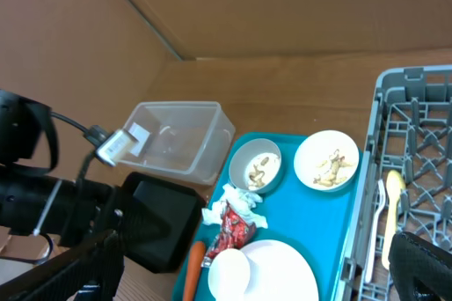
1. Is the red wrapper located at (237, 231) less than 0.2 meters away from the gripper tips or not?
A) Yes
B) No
B
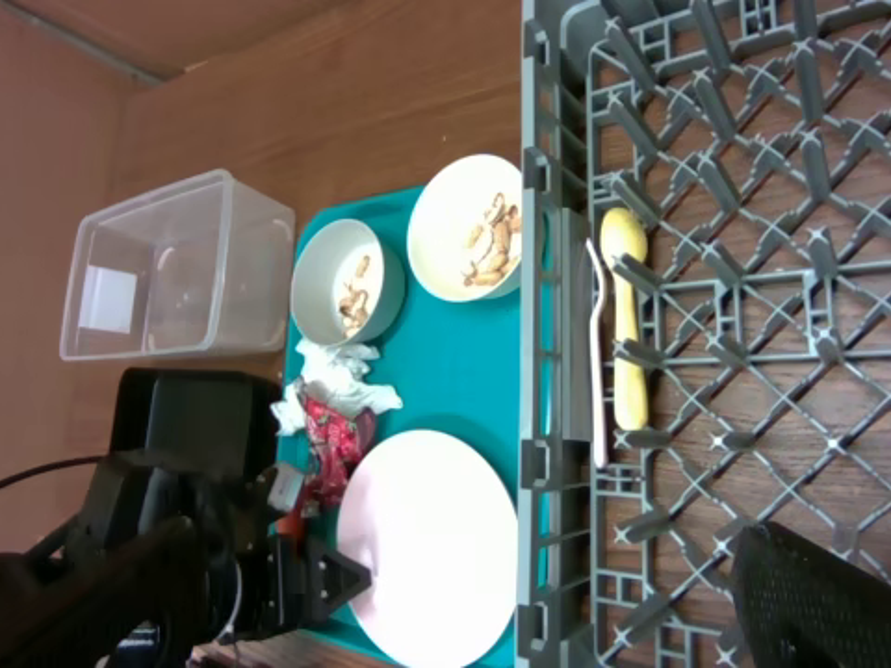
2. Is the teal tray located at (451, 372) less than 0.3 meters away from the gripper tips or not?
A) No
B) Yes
A
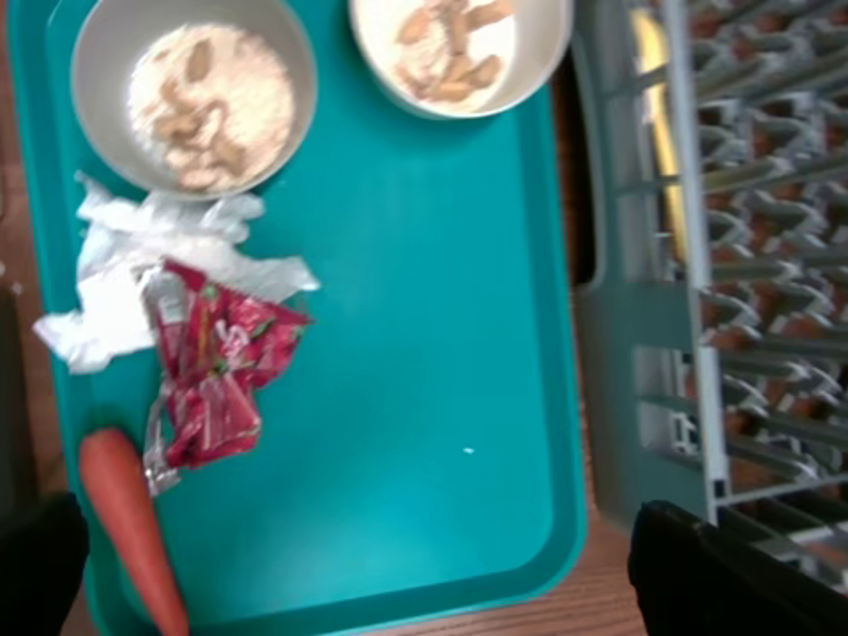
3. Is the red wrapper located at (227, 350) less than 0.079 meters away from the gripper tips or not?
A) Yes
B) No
B
